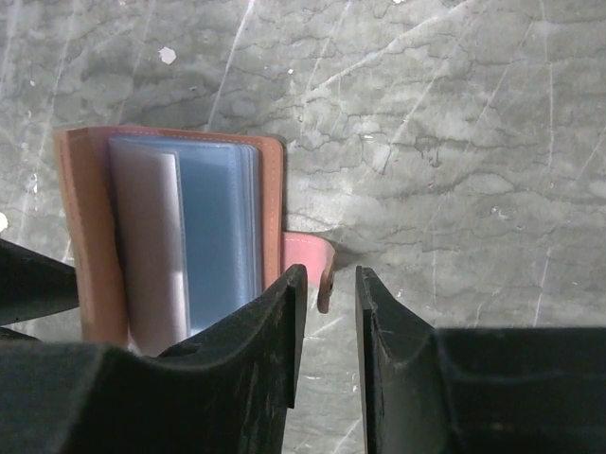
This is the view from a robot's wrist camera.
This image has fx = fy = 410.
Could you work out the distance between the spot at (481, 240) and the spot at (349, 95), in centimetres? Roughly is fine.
8 cm.
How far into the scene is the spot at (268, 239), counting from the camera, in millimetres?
185 mm.
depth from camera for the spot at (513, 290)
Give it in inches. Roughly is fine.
6 in.
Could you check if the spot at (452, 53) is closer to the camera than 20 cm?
Yes.
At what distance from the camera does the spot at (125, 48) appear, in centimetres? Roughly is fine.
19 cm.
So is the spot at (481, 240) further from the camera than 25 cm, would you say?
No.
